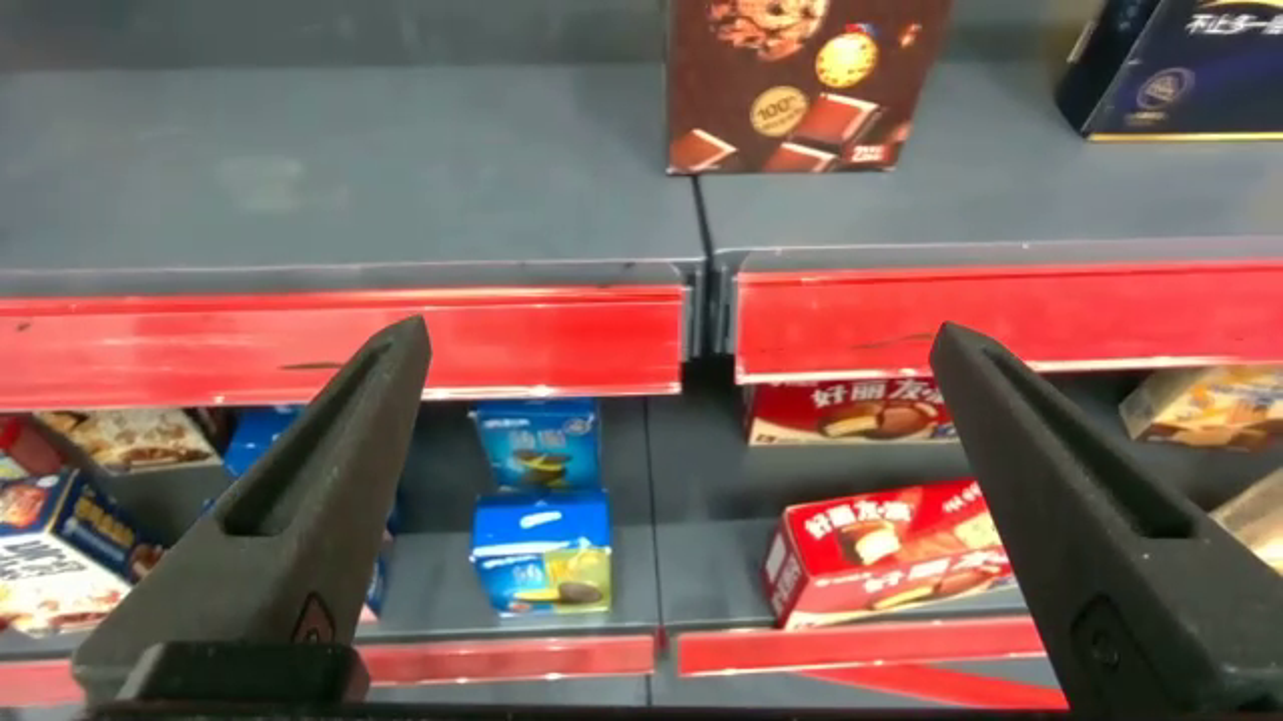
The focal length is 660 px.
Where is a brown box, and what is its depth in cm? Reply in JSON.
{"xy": [794, 71], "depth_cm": 22.3}
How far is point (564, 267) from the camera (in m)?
0.225
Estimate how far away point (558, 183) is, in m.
0.254
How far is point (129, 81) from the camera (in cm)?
29.8
